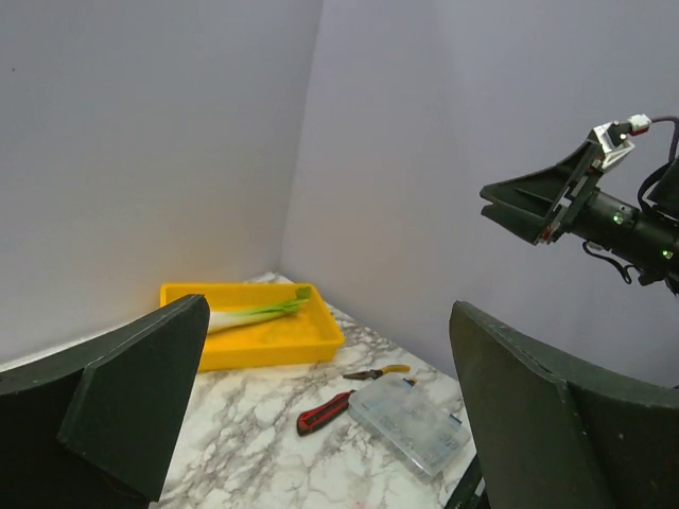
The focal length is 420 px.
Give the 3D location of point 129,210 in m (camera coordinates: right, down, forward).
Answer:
(-0.415, -0.096, 0.807)

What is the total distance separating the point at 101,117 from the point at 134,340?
0.745 m

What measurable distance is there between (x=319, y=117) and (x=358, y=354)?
602 mm

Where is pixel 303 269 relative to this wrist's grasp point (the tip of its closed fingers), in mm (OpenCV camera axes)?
(-106, 11, 1072)

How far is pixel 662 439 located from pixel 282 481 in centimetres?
68.7

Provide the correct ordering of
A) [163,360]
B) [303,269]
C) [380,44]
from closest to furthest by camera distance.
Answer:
1. [163,360]
2. [380,44]
3. [303,269]

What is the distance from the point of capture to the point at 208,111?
0.859 m

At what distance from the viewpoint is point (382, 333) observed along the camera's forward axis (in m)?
1.097

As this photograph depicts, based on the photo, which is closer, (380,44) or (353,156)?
(380,44)

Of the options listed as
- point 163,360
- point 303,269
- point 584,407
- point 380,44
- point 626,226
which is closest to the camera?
point 584,407

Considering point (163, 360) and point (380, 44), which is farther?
point (380, 44)

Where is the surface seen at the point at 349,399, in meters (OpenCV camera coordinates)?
(0.014, 0.269, 0.800)

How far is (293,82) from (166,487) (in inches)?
34.69

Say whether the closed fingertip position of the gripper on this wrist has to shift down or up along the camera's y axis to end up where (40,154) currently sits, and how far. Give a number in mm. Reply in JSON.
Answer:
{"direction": "up", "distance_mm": 185}

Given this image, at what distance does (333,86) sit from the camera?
1020 mm

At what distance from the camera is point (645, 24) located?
2.150 feet

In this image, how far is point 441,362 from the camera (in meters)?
1.011

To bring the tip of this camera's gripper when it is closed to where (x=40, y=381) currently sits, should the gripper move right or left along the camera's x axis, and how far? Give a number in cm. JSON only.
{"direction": "left", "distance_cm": 4.6}

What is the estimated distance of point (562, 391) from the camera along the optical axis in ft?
0.249

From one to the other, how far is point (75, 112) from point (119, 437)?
741 millimetres

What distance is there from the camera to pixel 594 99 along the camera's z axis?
2.346ft

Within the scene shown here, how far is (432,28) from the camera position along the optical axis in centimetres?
84.9

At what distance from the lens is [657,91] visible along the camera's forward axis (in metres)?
0.664

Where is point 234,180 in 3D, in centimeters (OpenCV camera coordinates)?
(-25.7, -18.9, 99.2)

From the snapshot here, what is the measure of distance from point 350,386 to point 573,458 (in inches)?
32.74

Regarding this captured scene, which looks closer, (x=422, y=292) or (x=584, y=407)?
(x=584, y=407)

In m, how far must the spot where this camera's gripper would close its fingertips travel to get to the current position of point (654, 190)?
0.456
